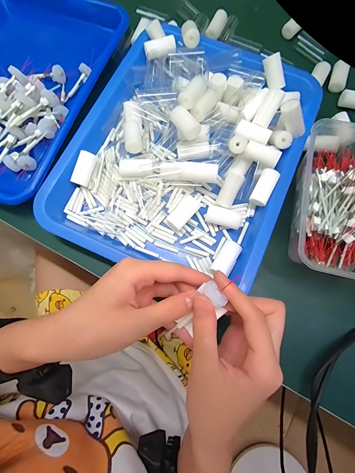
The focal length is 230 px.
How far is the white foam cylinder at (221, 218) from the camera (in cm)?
27.7
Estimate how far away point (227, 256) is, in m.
0.257
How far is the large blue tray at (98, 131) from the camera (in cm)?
28.7
